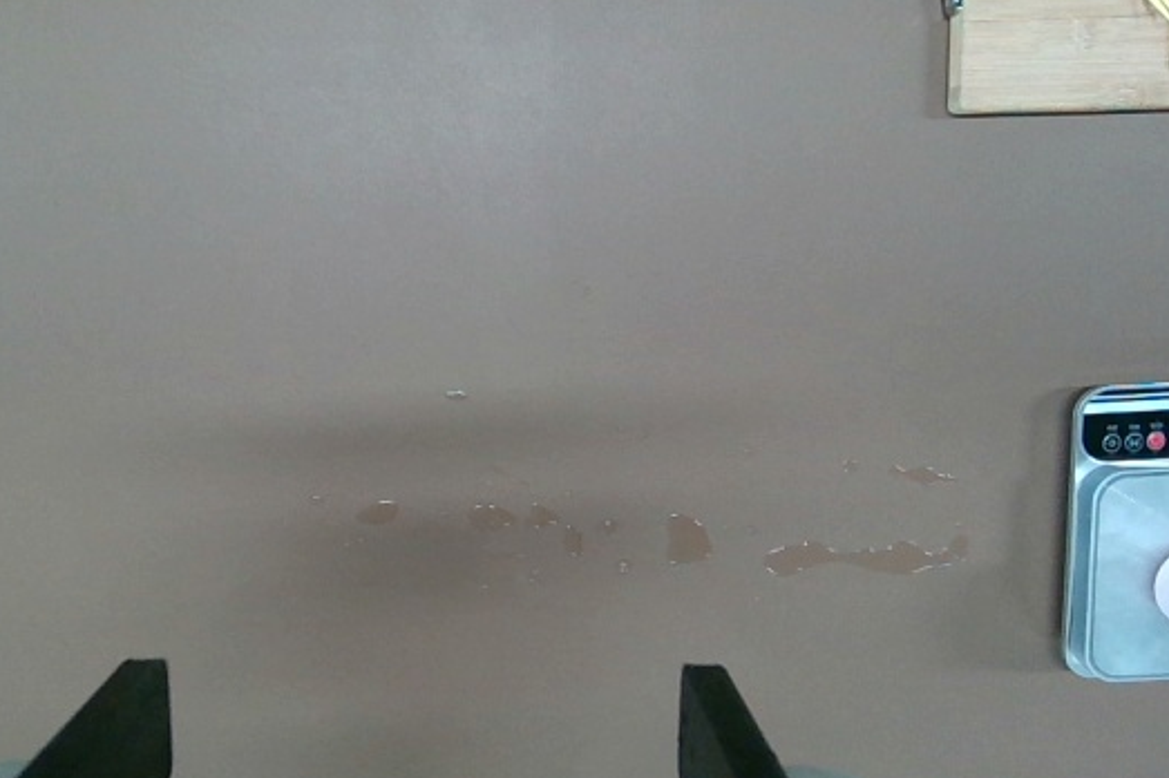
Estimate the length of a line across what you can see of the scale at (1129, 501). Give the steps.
Physical size ≈ 19.5 cm
Opposite edges: (1127, 385), (1127, 680)
Size in pixels = 680 − 385 = 295 px
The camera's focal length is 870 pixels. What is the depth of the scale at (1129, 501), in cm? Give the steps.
Depth = focal length × physical size / size in pixels = 870 × 19.5 / 295 = 57.5 cm
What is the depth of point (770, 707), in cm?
60.3
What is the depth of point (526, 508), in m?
0.581
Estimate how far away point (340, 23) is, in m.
0.535
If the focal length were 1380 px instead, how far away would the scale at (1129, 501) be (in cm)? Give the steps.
Depth = focal length × physical size / size in pixels = 1380 × 19.5 / 295 = 91.2 cm
